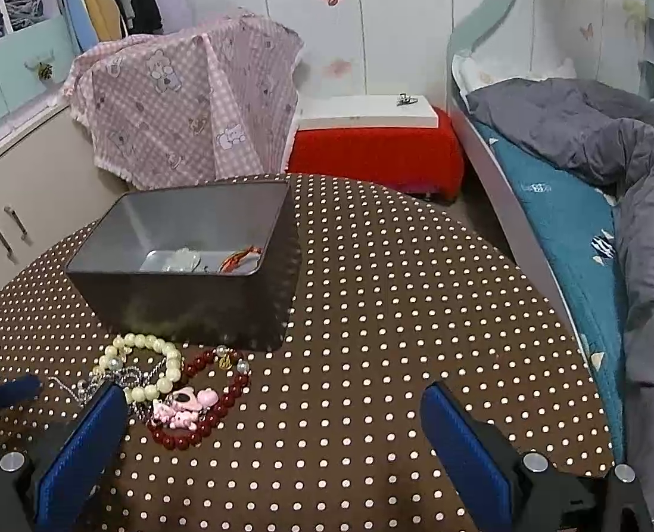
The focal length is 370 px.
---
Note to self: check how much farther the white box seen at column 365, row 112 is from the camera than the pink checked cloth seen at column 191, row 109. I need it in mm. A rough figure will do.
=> About 464 millimetres
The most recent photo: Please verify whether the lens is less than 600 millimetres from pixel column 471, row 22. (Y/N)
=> N
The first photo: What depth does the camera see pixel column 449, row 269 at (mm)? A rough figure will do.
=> About 269 millimetres
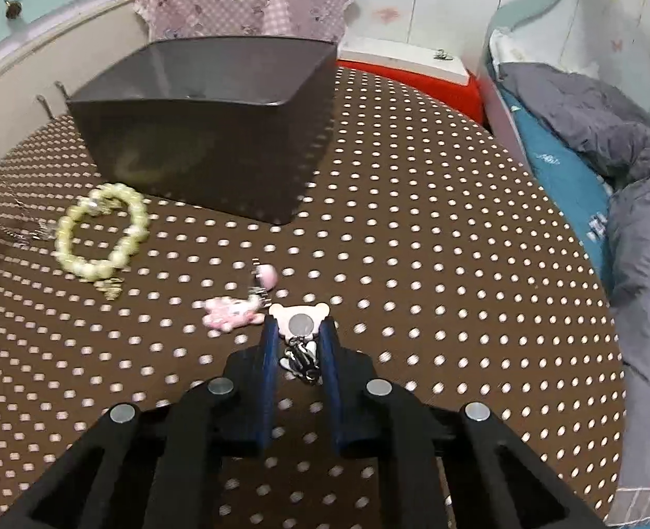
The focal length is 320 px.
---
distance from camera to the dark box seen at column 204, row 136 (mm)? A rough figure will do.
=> About 125 millimetres
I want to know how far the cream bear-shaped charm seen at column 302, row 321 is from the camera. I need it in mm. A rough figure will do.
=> About 127 millimetres
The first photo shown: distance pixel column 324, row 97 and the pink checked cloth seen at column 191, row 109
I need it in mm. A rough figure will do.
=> About 815 millimetres
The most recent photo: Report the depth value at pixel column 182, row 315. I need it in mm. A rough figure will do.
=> About 131 millimetres
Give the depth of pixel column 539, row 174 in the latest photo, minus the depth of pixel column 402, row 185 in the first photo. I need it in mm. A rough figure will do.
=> -781 millimetres
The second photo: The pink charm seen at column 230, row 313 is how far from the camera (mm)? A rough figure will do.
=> About 128 millimetres
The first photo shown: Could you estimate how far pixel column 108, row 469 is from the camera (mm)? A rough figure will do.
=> About 163 millimetres
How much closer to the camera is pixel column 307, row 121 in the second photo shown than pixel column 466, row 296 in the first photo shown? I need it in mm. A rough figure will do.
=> 108 millimetres
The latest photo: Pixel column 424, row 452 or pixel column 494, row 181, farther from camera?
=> Pixel column 494, row 181
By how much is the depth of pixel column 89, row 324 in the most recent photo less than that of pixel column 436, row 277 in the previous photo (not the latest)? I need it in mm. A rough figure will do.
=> 141 millimetres
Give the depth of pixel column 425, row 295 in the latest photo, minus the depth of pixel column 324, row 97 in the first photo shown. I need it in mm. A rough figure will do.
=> -1397 millimetres
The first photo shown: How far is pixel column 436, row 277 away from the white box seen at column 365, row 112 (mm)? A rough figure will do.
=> About 1249 millimetres
